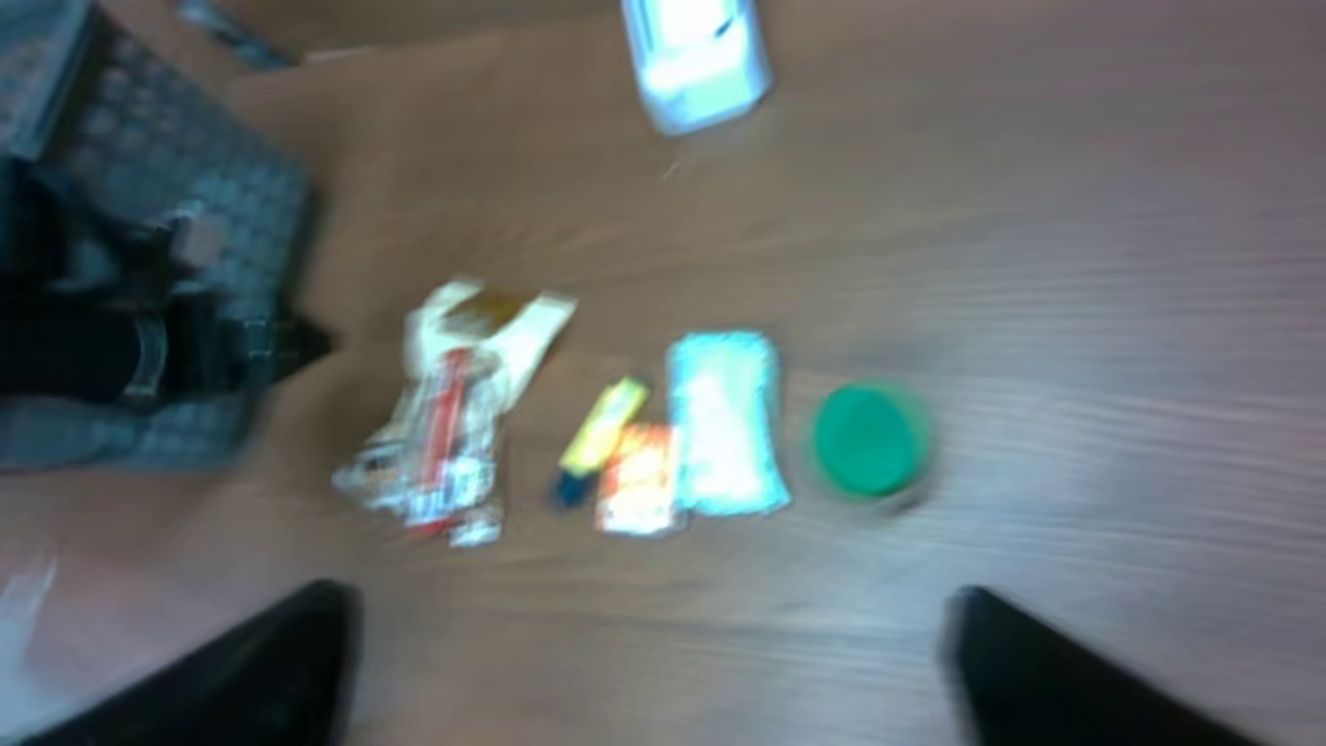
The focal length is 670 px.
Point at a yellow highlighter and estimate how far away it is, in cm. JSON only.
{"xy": [618, 403], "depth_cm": 53.3}
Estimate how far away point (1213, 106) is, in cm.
42.8
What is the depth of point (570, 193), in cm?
63.2
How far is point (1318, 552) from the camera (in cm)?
34.8
